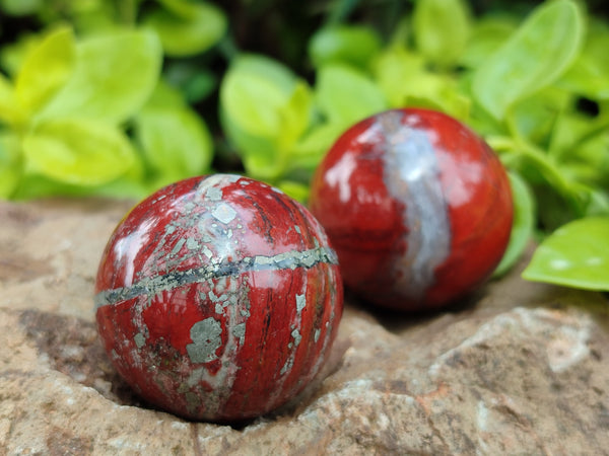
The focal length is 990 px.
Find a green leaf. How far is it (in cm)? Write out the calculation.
Pixel: (110, 77)
Edge pixels: (39, 118), (157, 41)
Size in pixels = √((157 - 39)² + (118 - 41)²) = 141 px
Physical size ≈ 3.8 cm
Depth = focal length · physical size / size in pixels = 990 · 3.8 / 141 = 26.7 cm
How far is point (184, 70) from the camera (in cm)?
33.9
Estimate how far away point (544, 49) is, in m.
0.25
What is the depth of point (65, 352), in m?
0.20
